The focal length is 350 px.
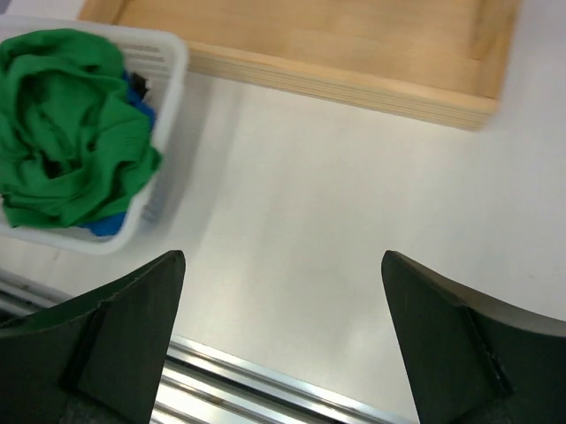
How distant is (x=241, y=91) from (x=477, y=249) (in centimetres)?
36.7

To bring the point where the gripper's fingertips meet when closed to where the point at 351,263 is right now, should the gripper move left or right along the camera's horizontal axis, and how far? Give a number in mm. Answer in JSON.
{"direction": "right", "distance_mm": 79}

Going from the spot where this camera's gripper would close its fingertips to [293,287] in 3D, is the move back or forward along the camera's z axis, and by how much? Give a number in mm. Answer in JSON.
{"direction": "forward", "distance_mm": 268}

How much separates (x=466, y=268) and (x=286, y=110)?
30.1cm

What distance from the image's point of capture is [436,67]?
45.0 cm

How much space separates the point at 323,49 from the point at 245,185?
8.71 inches

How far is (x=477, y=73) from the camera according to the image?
0.43 meters

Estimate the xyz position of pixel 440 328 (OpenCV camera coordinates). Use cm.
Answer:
(4.3, 3.1, 9.5)

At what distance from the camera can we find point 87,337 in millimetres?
78

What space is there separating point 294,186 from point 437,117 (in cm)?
19.5

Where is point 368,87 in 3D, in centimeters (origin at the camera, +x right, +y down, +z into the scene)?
(9.7, -15.3, 41.1)

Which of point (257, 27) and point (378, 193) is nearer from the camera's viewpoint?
point (378, 193)

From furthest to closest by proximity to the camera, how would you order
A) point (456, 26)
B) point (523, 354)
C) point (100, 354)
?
1. point (456, 26)
2. point (100, 354)
3. point (523, 354)

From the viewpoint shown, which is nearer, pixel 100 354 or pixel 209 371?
pixel 100 354

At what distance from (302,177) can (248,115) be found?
0.12 meters

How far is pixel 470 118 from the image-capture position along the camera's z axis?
15.78 inches

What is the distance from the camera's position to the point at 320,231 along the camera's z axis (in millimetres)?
427

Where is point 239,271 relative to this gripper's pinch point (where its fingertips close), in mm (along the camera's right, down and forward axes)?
(-57, 50, 282)

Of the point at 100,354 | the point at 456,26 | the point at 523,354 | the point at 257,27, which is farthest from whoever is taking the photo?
the point at 257,27

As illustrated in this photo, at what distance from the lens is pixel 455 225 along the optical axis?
1.332 feet

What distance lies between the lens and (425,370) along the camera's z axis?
10.6cm

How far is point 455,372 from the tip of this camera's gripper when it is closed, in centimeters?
7.9

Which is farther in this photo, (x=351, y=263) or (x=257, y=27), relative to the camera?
(x=257, y=27)

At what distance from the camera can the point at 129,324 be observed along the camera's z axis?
0.324 ft

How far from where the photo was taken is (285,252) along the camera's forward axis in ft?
1.40

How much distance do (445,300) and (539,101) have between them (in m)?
0.46

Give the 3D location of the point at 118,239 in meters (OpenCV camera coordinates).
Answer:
(-0.171, 0.024, 0.349)
